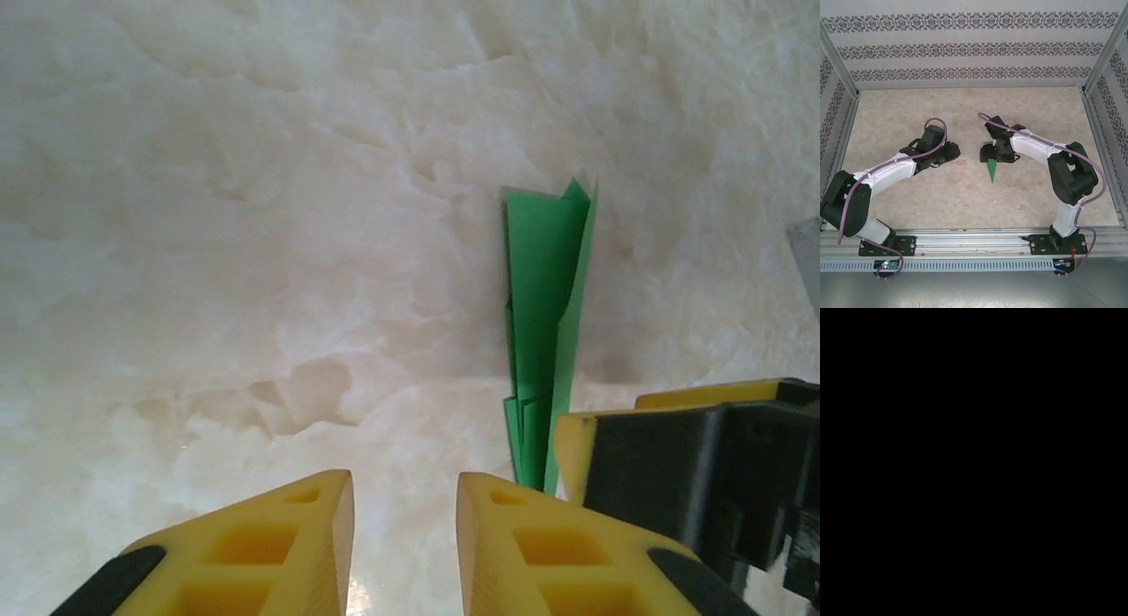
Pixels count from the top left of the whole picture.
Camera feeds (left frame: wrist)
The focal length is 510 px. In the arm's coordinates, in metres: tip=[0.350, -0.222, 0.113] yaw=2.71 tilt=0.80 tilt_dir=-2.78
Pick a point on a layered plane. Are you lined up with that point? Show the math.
Layered plane: pixel (545, 295)
Going straight down, the gripper lands at: (237, 430)
Error right in the picture ≈ 0.154 m
Error up in the picture ≈ 0.057 m
Picture right, in the arm's axes = (cos(yaw), sin(yaw)) = (cos(2.71), sin(2.71)) = (-0.908, 0.418)
Picture up, in the arm's axes = (-sin(yaw), cos(yaw)) = (-0.418, -0.908)
Move = error right × picture right + error up × picture up = 0.154 × (-0.908, 0.418) + 0.057 × (-0.418, -0.908) = (-0.164, 0.013) m
Target = tip + move = (0.350, -0.222) + (-0.164, 0.013) = (0.186, -0.209) m
Distance to move = √((-0.164)² + 0.013²) = 0.165 m
Lined up (within 0.02 m)? 0.165 ≥ 0.02, so no
